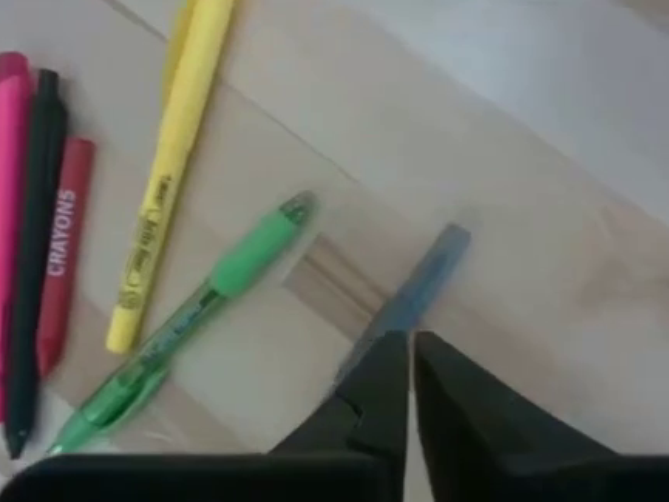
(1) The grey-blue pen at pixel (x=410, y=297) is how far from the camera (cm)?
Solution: 16.1
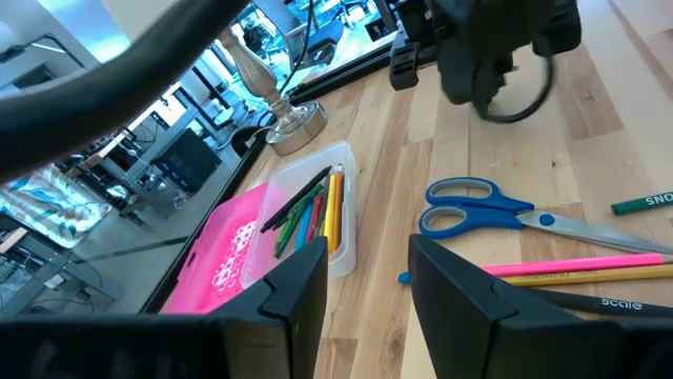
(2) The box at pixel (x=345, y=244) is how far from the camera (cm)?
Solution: 33.7
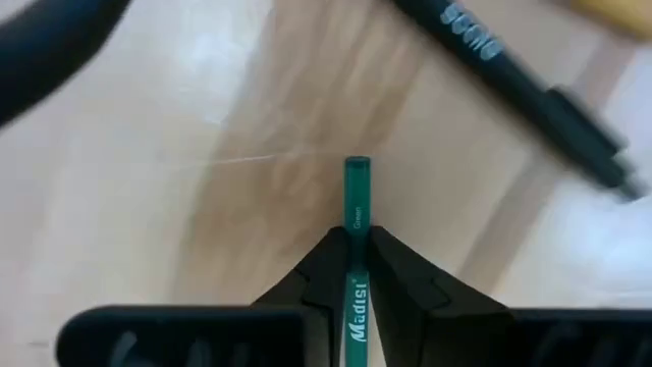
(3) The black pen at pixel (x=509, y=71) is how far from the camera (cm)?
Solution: 8.3
